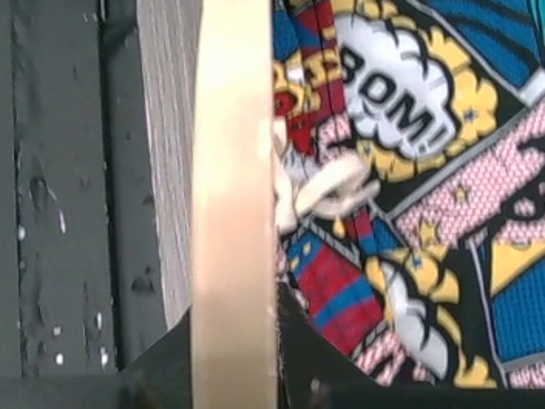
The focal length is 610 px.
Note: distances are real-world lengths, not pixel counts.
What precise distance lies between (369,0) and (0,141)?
0.889 ft

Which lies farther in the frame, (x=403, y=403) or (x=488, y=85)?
(x=488, y=85)

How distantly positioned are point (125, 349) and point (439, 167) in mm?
237

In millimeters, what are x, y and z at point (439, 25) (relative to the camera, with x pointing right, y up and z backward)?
(111, 119, -405)

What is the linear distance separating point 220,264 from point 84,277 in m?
0.356

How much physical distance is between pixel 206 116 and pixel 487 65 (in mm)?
375

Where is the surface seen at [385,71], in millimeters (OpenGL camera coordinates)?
(77, 90, -415)

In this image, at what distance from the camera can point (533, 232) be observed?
0.375m

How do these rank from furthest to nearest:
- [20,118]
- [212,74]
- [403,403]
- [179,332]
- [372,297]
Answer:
[20,118] > [372,297] > [179,332] > [212,74] > [403,403]

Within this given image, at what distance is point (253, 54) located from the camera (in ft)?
0.232

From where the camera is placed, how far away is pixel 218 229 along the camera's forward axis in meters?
0.064

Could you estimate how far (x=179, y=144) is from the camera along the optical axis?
0.416 metres

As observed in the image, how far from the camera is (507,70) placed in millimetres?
399

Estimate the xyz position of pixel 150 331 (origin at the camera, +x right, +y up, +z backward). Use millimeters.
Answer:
(-82, -85, -401)

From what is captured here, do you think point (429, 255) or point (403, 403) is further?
point (429, 255)

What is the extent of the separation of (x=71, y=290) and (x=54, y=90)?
139mm

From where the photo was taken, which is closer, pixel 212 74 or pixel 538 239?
pixel 212 74

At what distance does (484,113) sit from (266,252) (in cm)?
36.5

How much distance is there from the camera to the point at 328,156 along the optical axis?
0.406 metres

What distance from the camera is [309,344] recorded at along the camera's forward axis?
0.098 metres

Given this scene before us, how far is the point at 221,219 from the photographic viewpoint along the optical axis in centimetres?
6.4

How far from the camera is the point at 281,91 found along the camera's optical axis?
395 mm

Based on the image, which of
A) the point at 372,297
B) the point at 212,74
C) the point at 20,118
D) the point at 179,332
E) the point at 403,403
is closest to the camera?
the point at 403,403
